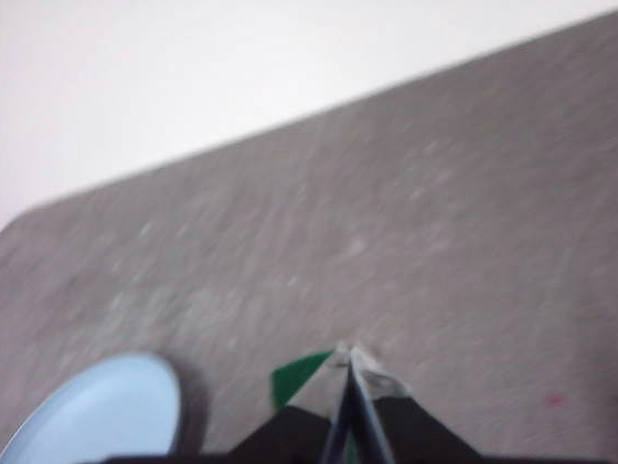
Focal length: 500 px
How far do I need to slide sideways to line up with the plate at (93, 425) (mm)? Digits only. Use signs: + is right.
-237
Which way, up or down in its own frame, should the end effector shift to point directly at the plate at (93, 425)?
down
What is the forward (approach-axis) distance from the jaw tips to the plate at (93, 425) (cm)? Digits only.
26.1
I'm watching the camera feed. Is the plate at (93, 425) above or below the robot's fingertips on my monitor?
below
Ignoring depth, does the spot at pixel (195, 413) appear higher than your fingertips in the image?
no
